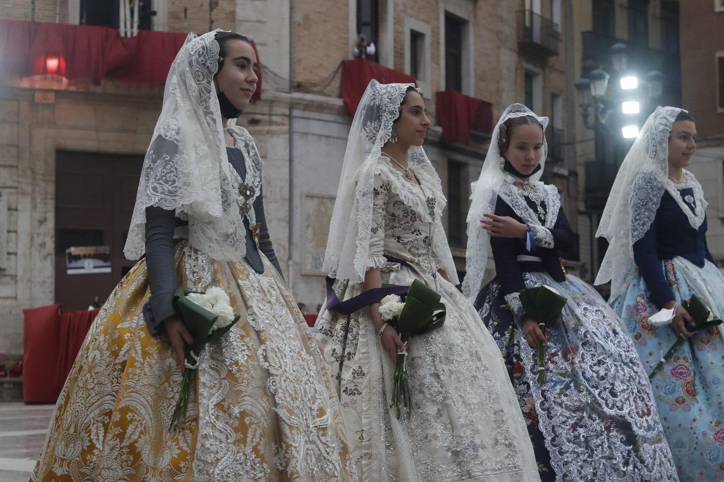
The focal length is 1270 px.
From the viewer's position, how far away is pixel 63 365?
64.2 feet

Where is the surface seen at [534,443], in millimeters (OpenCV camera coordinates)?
(713, 840, 5224)

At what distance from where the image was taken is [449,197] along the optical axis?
2672 cm

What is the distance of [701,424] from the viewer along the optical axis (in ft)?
19.0

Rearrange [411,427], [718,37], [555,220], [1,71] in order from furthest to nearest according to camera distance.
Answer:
[718,37] → [1,71] → [555,220] → [411,427]

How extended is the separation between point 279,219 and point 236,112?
58.7 ft

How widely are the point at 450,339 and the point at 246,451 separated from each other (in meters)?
1.23

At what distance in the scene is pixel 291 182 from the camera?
22492 mm

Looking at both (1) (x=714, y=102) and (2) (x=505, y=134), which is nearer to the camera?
(2) (x=505, y=134)

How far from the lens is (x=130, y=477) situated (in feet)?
12.2

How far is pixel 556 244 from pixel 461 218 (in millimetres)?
22122

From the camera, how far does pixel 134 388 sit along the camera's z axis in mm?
3835

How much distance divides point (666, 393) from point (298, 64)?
17.7 metres

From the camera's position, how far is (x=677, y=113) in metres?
6.39

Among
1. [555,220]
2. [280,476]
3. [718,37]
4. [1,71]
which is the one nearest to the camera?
[280,476]

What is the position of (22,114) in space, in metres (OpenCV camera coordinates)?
(-5.67, -2.12, 21.49)

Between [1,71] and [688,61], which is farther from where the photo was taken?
[688,61]

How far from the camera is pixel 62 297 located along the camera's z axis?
70.4 feet

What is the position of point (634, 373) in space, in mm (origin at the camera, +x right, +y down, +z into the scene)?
(1198, 582, 5512)

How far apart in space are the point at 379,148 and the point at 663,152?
1.97 m

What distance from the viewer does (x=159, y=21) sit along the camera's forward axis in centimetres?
2208

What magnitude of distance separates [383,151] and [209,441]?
5.87 ft

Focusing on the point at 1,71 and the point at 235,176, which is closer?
the point at 235,176
